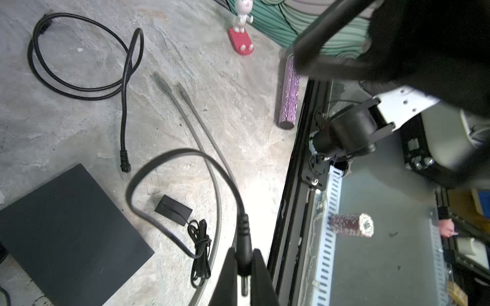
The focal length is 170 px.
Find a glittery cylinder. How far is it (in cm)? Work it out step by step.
Pixel: (347, 224)
Edges: (350, 235), (352, 214)
Size in the image = √((352 − 350)² + (235 − 214)²) = 21 px
Actual size ≈ 4.0 cm
Distance from the camera = focal length × actual size ÷ size in the image = 170 × 4.0 ÷ 21 = 32.4 cm
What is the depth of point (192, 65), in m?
0.378
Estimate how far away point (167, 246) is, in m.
0.267
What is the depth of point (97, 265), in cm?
21.9
